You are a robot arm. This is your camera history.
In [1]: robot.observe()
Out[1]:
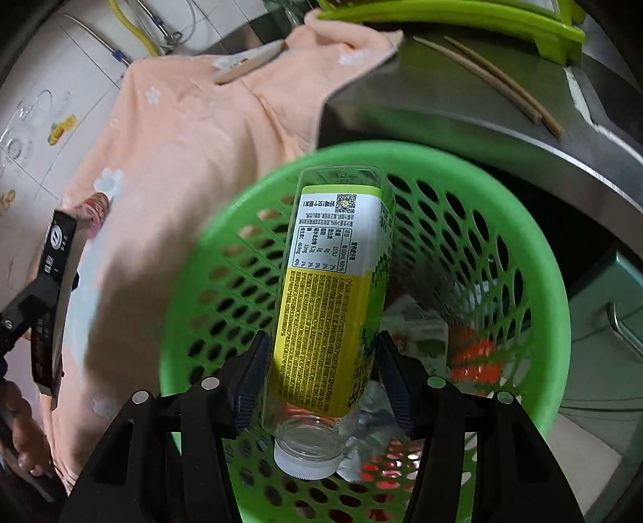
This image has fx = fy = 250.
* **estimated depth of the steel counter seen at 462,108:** 108 millimeters
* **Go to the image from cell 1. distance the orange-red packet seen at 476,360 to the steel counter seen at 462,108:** 185 millimeters
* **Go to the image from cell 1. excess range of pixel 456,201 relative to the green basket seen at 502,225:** 33 millimeters
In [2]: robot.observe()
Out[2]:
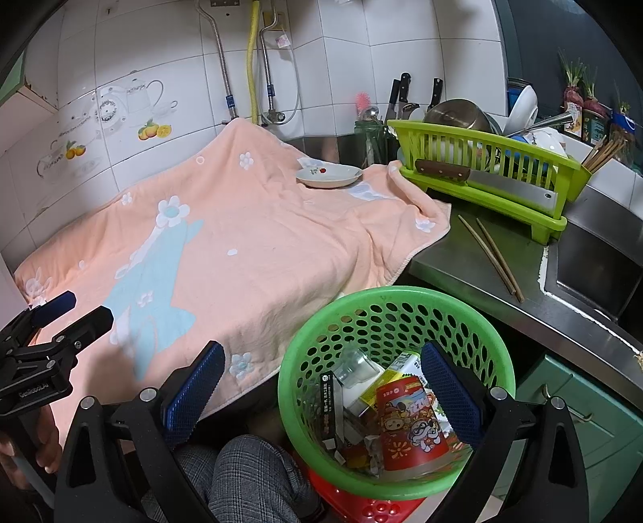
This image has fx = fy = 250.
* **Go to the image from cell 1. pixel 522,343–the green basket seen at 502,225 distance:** 67 millimeters
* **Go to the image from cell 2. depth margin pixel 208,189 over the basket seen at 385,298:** 260 millimeters
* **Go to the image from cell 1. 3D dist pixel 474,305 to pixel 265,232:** 196 millimeters
